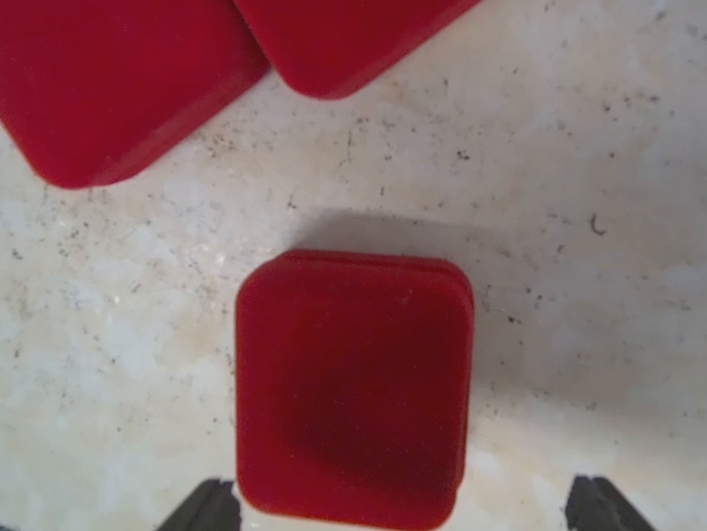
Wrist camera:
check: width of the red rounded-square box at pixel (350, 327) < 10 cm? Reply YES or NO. YES
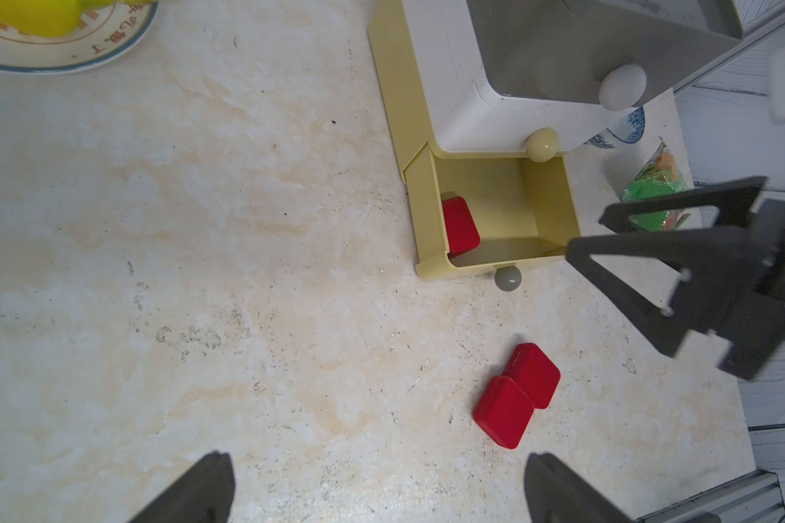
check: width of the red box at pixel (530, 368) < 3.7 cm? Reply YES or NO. NO
